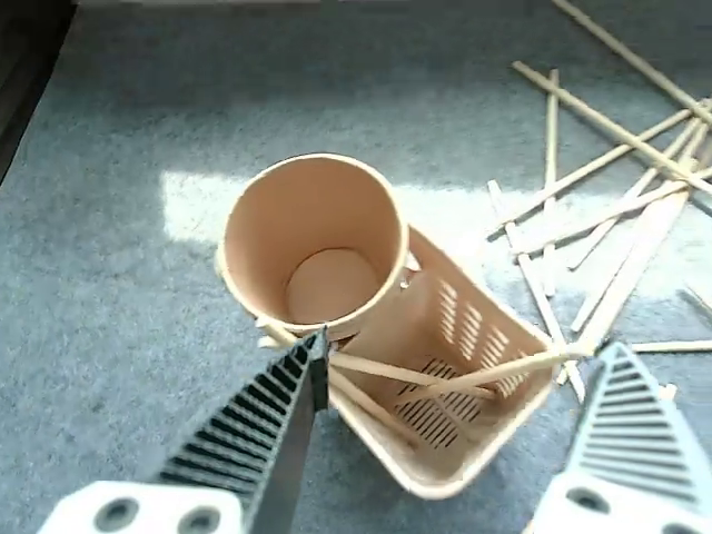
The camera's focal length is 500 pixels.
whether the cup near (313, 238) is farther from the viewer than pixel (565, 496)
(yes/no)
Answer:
Yes
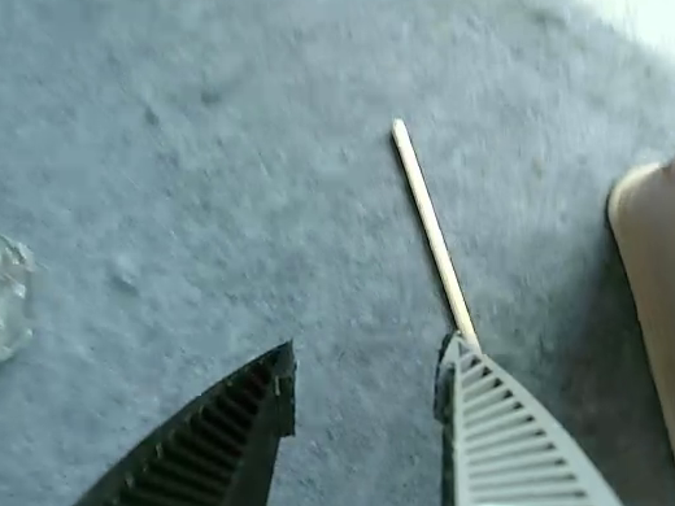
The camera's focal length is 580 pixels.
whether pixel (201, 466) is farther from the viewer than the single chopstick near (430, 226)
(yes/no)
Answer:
No
